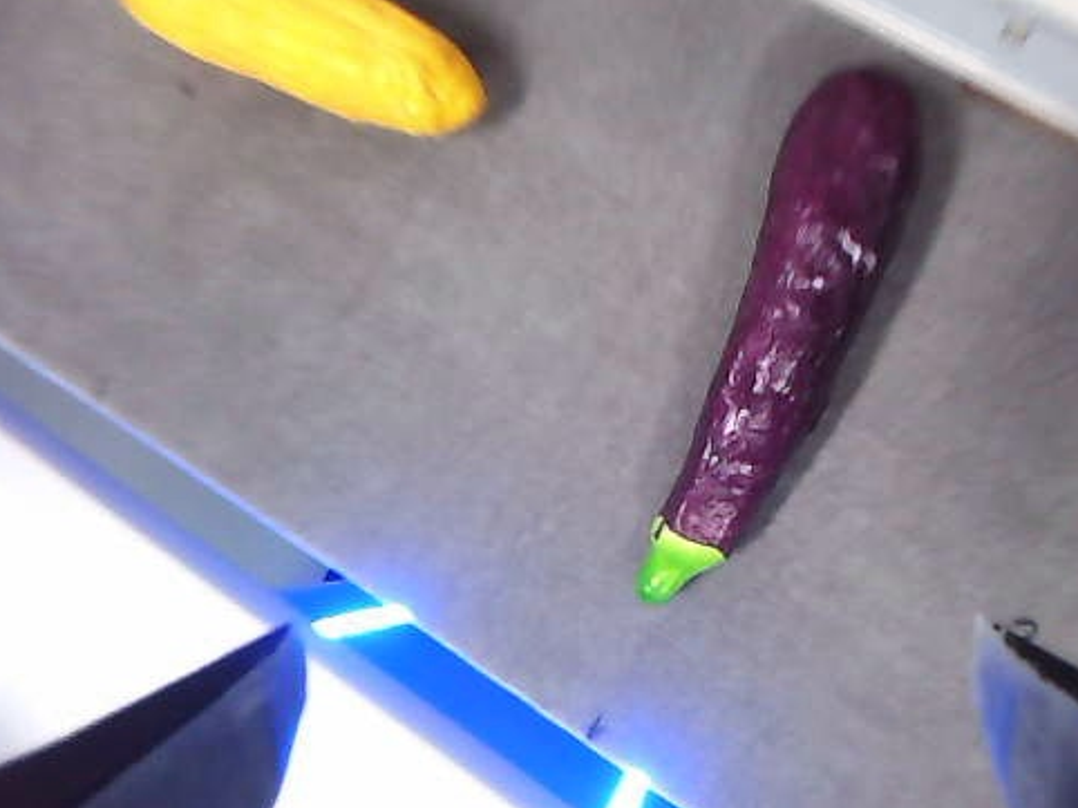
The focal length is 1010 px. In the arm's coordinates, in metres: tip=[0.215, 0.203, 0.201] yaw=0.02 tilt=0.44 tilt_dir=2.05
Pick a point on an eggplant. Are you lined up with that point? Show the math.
Eggplant: pixel (790, 336)
Spot straight below the gripper: (768, 548)
Error right in the image ≈ 0.009 m
Error up in the image ≈ 0.063 m
Image right, in the arm's axes = (cos(yaw), sin(yaw)) = (cos(0.02), sin(0.02)) = (1.000, 0.020)
Image up, in the arm's axes = (-sin(yaw), cos(yaw)) = (-0.020, 1.000)
Move = error right · image right + error up · image up = 0.009 · (1.000, 0.020) + 0.063 · (-0.020, 1.000) = (0.008, 0.063) m
New position = tip + move = (0.215, 0.203) + (0.008, 0.063) = (0.223, 0.266) m
Length of the move = √(0.008² + 0.063²) = 0.064 m
Lined up (within 0.02 m)? 0.064 ≥ 0.02, so no
